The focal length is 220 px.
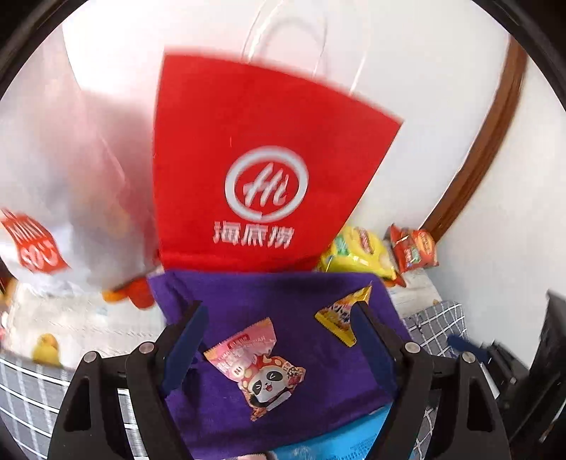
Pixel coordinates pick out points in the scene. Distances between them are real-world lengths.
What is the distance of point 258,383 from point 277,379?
0.019m

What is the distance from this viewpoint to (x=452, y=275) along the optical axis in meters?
0.503

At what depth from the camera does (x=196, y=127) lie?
5.85 inches

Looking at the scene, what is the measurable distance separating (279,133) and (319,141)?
0.039 m

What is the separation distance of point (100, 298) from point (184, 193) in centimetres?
18.9

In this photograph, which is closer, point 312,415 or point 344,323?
point 312,415

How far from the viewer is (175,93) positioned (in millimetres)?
121

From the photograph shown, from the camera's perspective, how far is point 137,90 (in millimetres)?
168

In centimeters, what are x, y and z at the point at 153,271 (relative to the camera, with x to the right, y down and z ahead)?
(-17.8, 3.6, 27.2)

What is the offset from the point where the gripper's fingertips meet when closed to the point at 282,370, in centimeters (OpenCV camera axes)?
(0.4, 8.3, 5.2)

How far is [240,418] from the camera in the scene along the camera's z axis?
0.173 m

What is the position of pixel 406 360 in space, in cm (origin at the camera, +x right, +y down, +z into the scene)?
(4.9, 4.3, 6.4)

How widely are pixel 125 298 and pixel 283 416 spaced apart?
241mm

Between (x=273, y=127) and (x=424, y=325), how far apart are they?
42.9 centimetres

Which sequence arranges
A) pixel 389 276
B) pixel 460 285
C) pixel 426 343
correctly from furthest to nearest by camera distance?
1. pixel 460 285
2. pixel 389 276
3. pixel 426 343

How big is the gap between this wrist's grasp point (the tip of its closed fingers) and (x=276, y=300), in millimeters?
169

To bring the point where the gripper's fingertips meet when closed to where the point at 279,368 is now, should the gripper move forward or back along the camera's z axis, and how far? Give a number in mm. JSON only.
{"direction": "forward", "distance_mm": 52}

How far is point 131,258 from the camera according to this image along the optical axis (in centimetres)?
22.3

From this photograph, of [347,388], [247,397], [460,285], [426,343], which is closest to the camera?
[247,397]

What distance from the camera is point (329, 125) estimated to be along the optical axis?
0.172 meters

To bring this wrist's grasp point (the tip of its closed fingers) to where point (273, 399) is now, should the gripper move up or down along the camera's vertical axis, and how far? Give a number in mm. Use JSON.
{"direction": "down", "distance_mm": 111}

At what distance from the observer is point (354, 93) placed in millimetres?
251

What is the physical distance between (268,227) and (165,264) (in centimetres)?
14.1

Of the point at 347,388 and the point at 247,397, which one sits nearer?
the point at 247,397

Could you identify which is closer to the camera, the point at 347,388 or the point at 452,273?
the point at 347,388

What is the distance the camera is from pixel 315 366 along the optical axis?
244mm

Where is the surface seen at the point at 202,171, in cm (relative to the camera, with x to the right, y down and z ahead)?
(-6.9, -6.8, 18.1)
